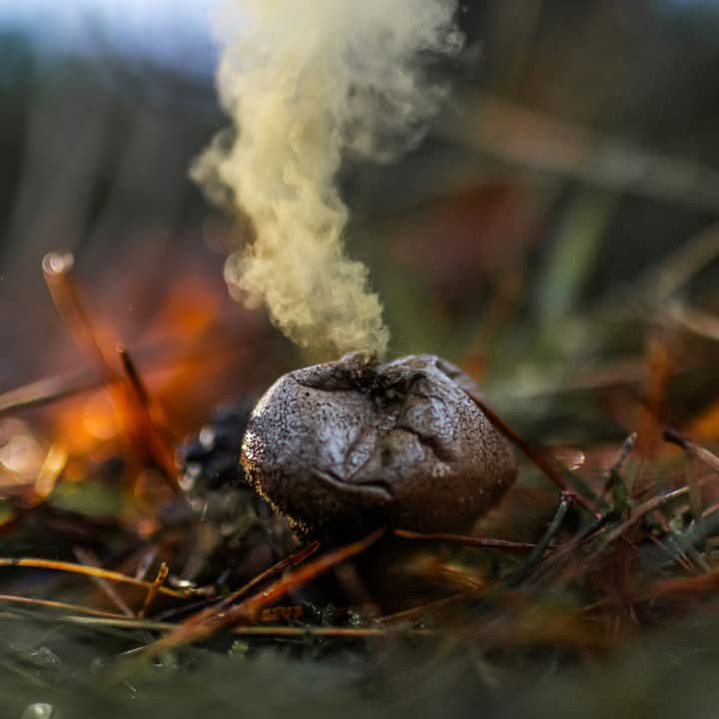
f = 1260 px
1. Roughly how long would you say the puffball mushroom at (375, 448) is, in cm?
3.3 centimetres.
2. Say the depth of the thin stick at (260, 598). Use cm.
About 14.9 centimetres from the camera.
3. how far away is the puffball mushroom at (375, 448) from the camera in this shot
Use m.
Roughly 0.152 metres from the viewpoint.
